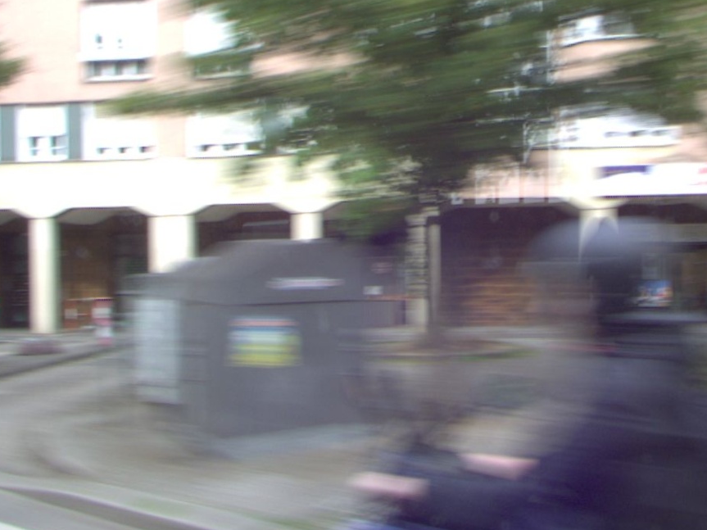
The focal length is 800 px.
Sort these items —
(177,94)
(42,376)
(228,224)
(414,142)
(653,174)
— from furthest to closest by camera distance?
(228,224) → (653,174) → (42,376) → (414,142) → (177,94)

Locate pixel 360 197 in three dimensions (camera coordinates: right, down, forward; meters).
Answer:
(0.18, -1.26, 15.64)

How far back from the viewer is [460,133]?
854cm

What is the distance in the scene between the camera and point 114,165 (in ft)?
75.8

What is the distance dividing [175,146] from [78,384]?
11319 millimetres

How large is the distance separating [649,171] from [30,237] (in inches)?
794

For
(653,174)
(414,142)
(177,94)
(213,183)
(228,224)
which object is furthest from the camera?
(228,224)

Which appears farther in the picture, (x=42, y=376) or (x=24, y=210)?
(x=24, y=210)

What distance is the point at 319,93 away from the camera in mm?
6592

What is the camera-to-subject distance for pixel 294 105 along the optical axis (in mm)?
7267

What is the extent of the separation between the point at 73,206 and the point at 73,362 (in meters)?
8.71

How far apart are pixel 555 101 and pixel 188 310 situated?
400 cm

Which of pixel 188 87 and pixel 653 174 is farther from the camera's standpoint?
pixel 653 174

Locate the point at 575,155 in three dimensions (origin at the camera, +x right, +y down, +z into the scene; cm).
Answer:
(577, -273, 2051)

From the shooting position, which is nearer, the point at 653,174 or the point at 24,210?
the point at 653,174

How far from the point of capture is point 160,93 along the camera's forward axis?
705cm

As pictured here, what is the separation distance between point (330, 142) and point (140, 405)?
174 inches

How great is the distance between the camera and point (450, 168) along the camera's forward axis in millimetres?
8042

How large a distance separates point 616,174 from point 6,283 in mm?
19216

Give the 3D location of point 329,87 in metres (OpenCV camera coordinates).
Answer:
(-0.17, -1.31, 6.23)

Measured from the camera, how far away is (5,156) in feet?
78.3

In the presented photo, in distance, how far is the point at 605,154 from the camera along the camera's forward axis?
20.4m

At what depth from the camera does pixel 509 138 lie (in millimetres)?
7267
